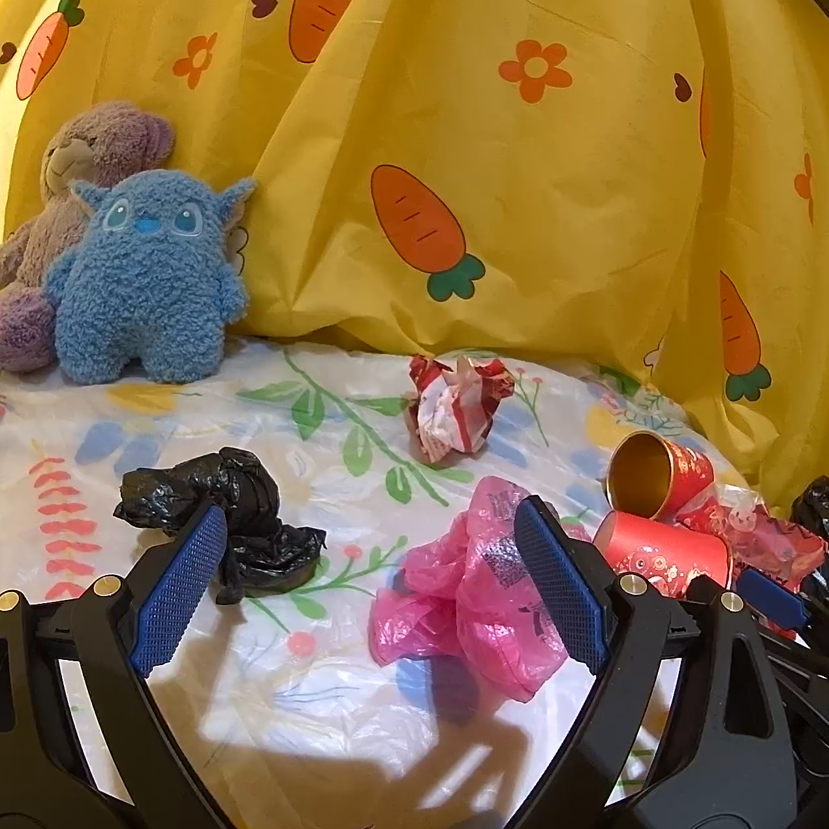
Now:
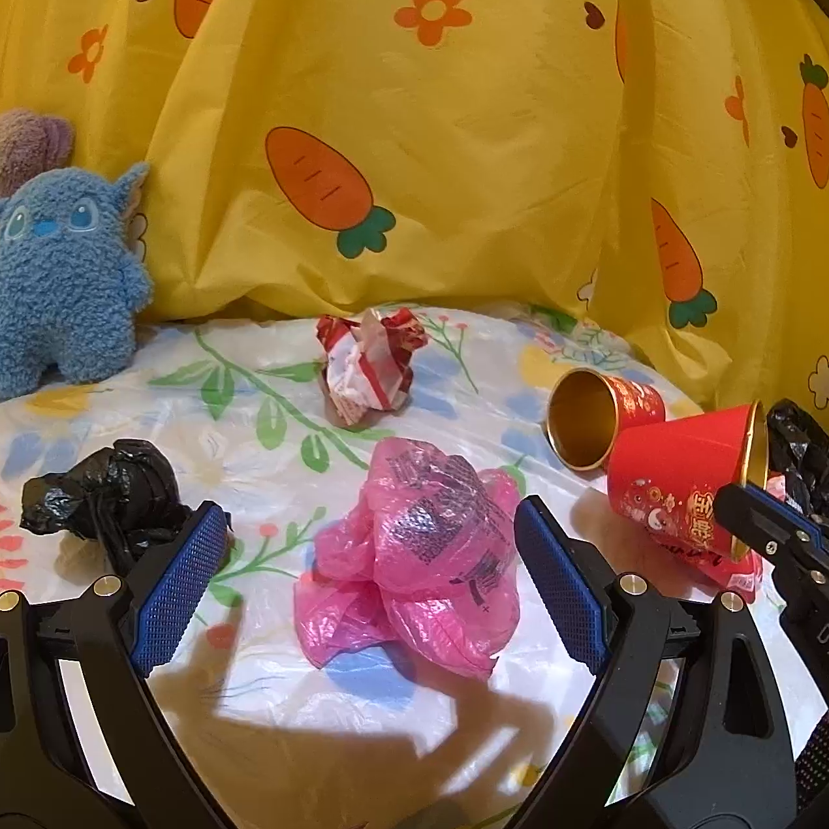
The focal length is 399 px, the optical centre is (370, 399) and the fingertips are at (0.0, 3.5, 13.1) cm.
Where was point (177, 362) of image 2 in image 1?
[267, 378]
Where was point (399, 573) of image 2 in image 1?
[479, 593]
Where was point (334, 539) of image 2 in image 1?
[424, 557]
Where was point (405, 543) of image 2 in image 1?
[492, 567]
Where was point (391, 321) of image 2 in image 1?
[484, 370]
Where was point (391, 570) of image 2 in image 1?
[473, 589]
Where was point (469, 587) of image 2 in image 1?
[533, 617]
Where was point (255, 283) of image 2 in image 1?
[350, 314]
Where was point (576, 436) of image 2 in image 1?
[631, 495]
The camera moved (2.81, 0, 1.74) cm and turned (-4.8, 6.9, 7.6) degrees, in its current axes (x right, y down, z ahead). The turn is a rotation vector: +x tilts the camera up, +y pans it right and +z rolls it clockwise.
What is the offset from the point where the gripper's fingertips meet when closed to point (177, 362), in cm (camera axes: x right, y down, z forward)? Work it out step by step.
Match in image 1: (267, 378)
Lens distortion: too large to triangulate
Estimated depth ≈ 30.4 cm
Right of the camera ≈ -16.1 cm
Down from the camera ≈ -3.1 cm
Offset = (right, down, depth) − fingertips = (-16.1, -3.1, 30.4) − (0.0, 3.5, 13.1) = (-16.1, -6.6, 17.3) cm
Between the fingers? no
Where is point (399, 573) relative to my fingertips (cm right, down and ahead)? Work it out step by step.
Match in image 1: (479, 593)
Lens distortion: too large to triangulate
Estimated depth ≈ 11.8 cm
Right of the camera ≈ 0.9 cm
Down from the camera ≈ 5.5 cm
Offset = (right, down, depth) − fingertips = (0.9, 5.5, 11.8) − (0.0, 3.5, 13.1) = (0.9, 2.0, -1.3) cm
Between the fingers? maybe
